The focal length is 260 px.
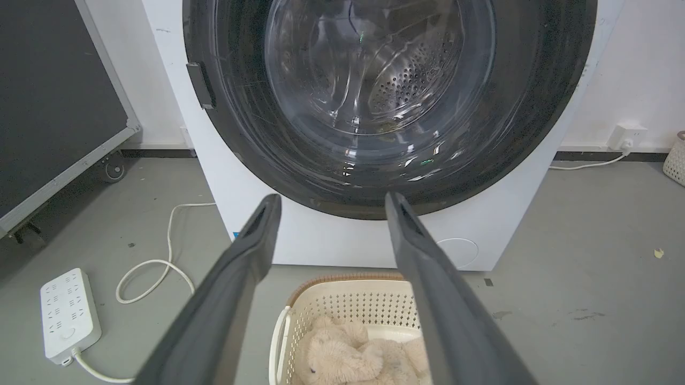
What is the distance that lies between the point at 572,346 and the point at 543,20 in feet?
1.971

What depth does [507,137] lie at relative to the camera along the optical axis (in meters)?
0.353

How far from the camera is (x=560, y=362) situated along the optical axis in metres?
0.473

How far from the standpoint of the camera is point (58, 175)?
0.761m

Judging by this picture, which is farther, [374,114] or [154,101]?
[154,101]

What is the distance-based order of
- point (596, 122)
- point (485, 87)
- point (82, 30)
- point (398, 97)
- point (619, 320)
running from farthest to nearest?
point (596, 122) → point (82, 30) → point (619, 320) → point (398, 97) → point (485, 87)

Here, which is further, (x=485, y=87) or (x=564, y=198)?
(x=564, y=198)

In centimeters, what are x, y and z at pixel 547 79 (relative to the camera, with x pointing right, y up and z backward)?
(25.3, 13.0, -30.6)

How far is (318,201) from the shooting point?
0.453 meters

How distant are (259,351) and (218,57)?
20.79 inches

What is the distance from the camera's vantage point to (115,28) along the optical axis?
32.89 inches

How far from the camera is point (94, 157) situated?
0.875m

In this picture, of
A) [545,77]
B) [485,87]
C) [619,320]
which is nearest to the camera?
[545,77]

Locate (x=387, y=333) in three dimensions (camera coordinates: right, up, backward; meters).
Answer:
(0.096, -0.295, -0.517)

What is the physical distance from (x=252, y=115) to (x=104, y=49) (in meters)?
0.924

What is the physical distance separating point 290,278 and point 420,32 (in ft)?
1.875

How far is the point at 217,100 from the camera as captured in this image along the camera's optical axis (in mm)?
365

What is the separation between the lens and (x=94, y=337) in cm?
53.3

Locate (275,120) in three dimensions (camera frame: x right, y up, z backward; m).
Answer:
(-0.099, 0.103, -0.406)

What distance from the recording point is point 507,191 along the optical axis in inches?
18.12

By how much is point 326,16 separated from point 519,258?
0.717 meters

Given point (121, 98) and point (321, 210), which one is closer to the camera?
point (321, 210)

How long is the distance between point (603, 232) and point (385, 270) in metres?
0.654
